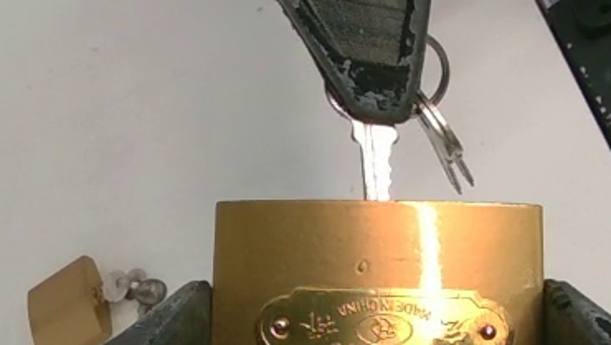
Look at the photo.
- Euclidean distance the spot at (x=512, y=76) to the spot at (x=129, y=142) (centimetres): 26
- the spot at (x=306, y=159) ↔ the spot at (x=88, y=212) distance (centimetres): 16
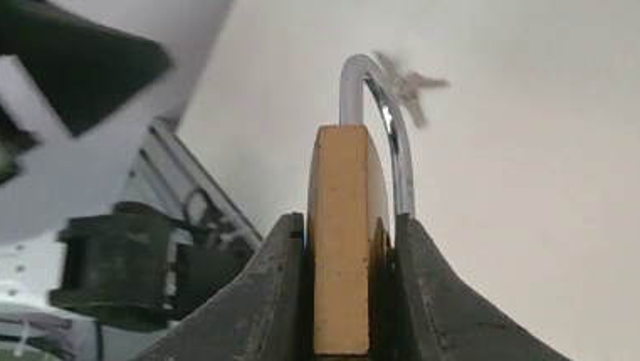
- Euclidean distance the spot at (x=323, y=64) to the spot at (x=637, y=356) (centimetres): 36
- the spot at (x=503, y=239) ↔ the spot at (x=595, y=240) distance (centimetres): 6
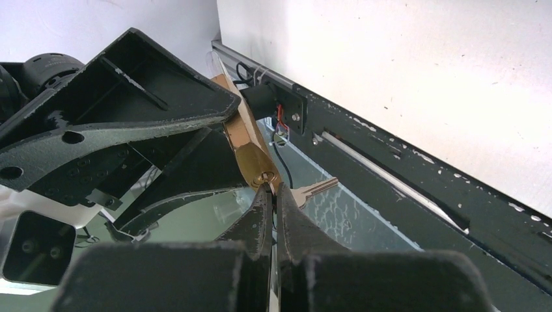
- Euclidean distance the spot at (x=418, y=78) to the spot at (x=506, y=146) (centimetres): 10
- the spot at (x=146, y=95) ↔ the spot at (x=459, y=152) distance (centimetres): 28
